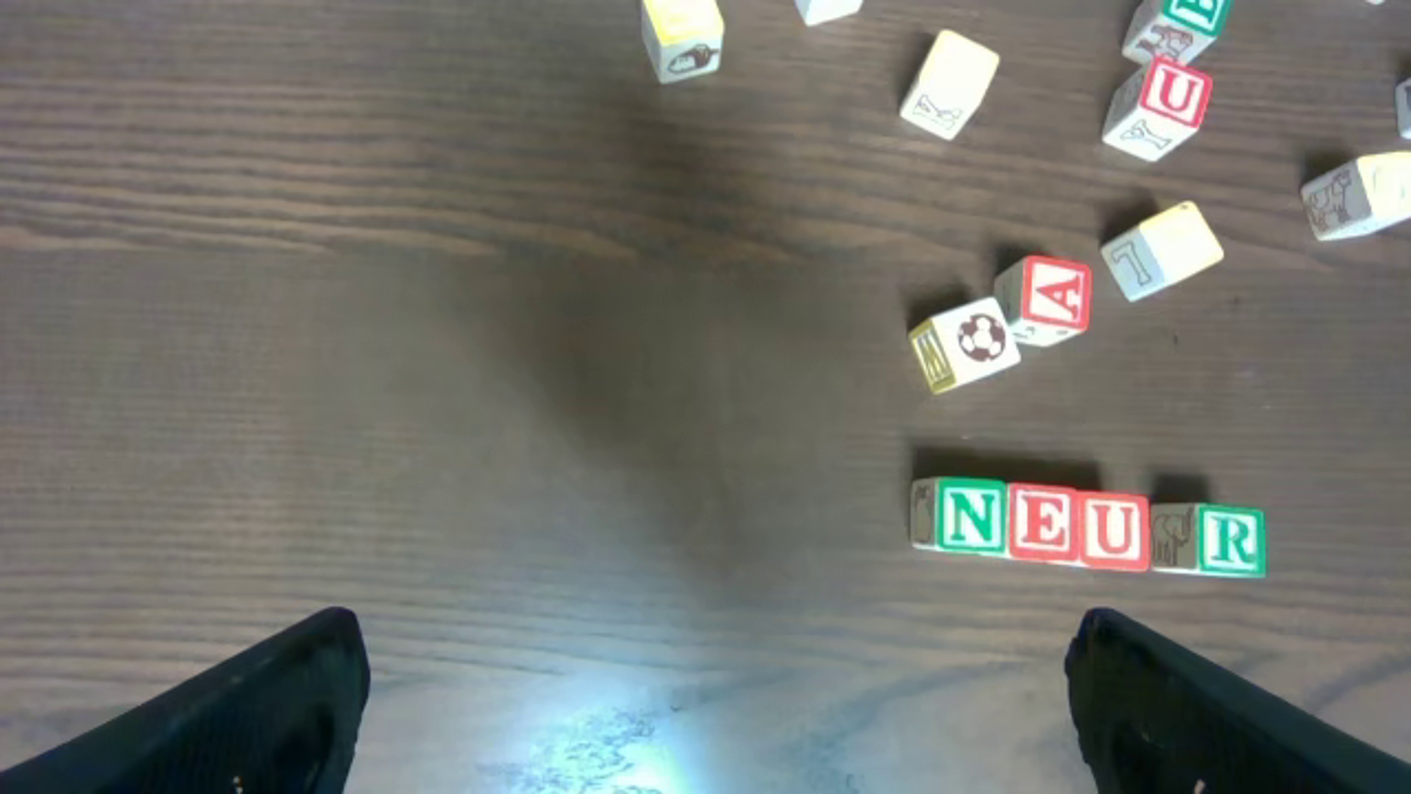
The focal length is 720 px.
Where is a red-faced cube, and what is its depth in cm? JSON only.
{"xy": [1046, 285], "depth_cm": 30.6}
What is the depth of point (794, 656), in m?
0.30
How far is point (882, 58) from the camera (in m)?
0.35
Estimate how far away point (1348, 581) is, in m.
0.32
